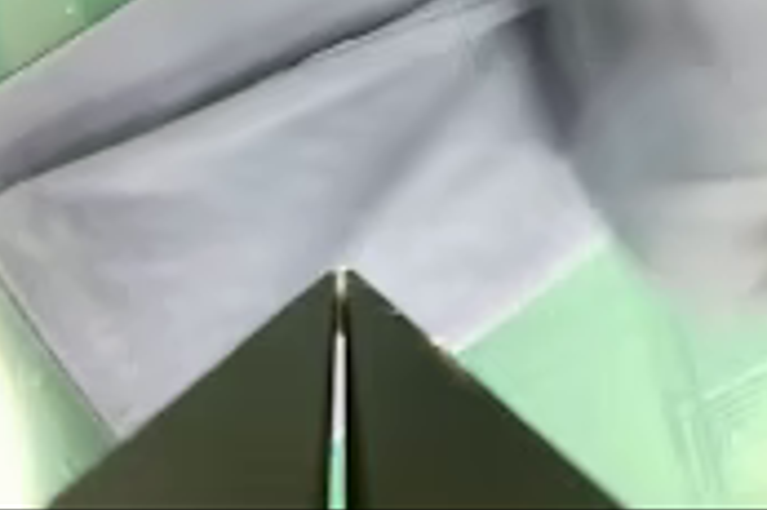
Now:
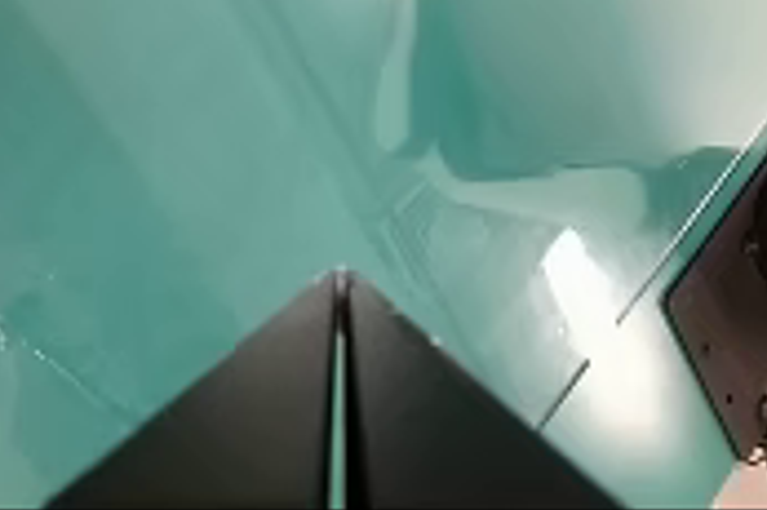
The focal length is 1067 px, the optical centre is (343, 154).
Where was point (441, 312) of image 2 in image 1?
out of view
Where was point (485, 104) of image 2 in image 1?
out of view
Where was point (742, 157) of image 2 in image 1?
out of view
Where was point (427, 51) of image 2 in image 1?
out of view
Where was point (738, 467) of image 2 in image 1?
out of view
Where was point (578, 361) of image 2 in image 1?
out of view
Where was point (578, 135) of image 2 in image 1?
out of view
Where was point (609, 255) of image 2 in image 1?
out of view
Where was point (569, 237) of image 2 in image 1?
out of view
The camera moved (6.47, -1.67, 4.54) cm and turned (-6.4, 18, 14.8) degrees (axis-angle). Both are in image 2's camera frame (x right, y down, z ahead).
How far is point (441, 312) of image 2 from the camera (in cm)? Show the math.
Match in image 1: out of view, so can't triangulate
Estimated depth: about 55.6 cm
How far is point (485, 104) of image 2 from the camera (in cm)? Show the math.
Match in image 1: out of view, so can't triangulate
Estimated depth: about 57.1 cm
